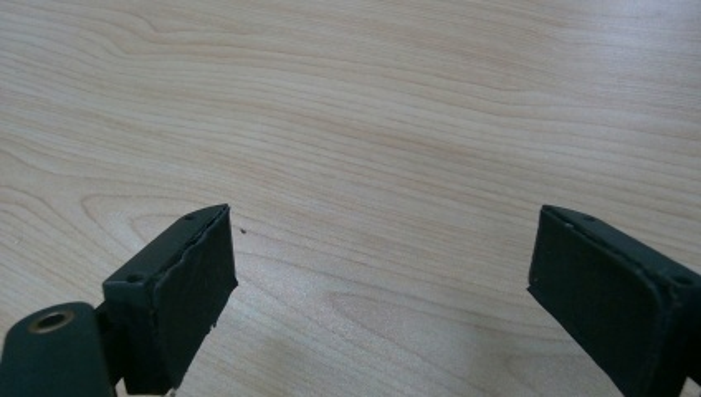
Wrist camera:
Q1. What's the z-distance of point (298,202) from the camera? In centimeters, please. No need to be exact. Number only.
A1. 15

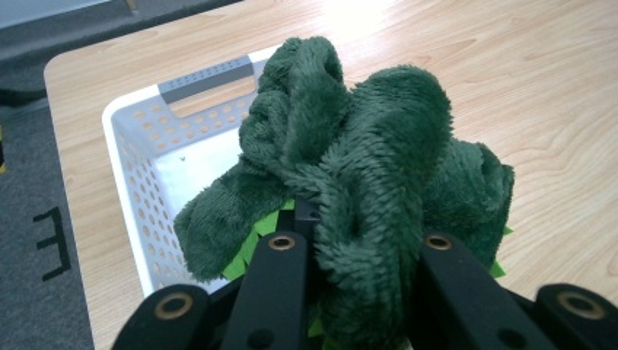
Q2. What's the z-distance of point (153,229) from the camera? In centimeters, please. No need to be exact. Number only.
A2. 23

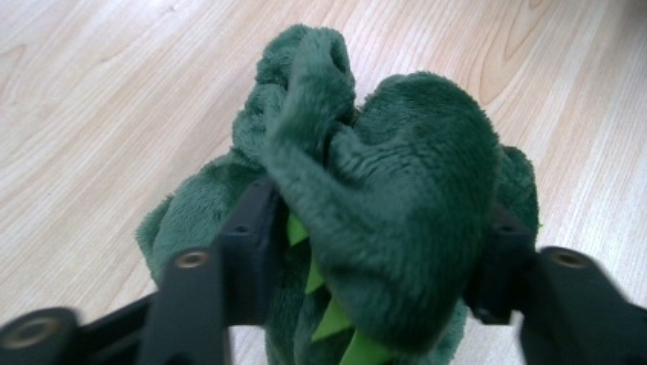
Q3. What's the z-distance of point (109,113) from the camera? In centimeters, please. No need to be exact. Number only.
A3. 20

